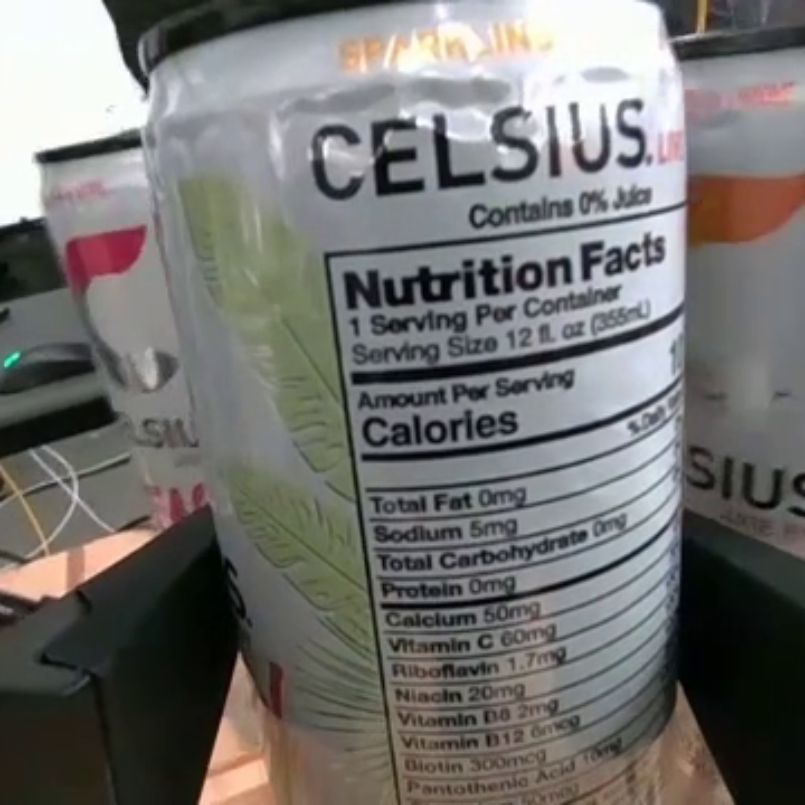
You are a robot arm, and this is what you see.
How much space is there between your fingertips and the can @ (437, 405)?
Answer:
50mm.
